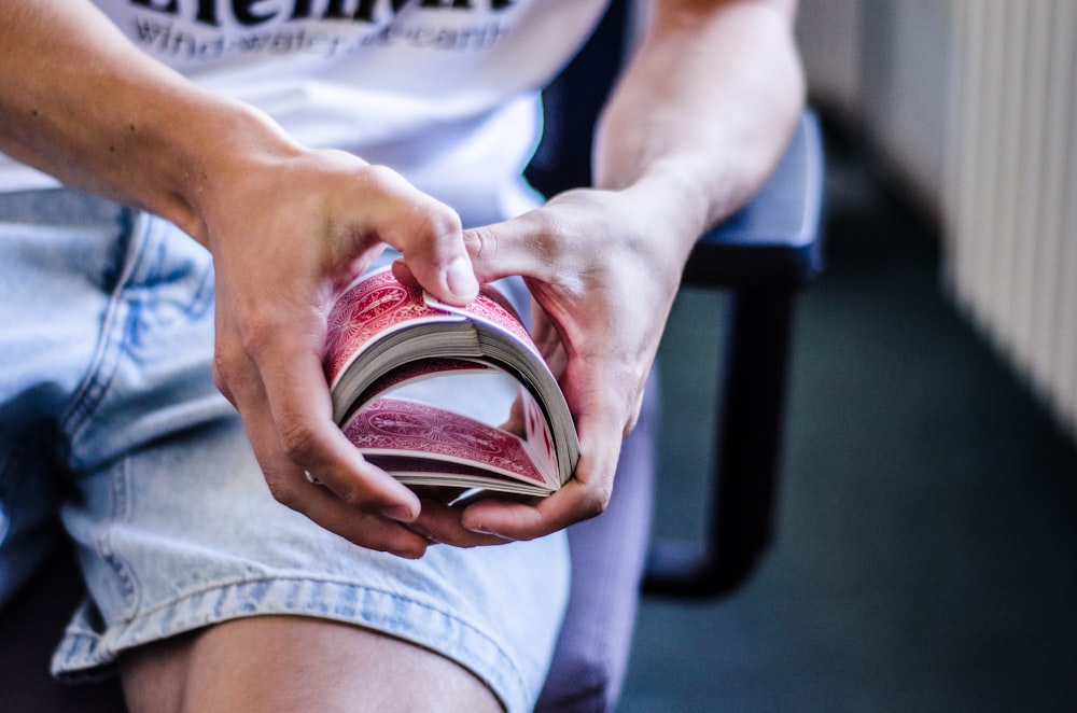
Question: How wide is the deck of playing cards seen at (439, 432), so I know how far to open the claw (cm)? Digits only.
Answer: 6.7

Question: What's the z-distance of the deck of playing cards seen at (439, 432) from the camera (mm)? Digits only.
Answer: 551

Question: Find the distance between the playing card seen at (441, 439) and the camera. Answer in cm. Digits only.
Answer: 54.1

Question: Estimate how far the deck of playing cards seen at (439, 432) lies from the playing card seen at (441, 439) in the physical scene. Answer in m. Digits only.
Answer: 0.010

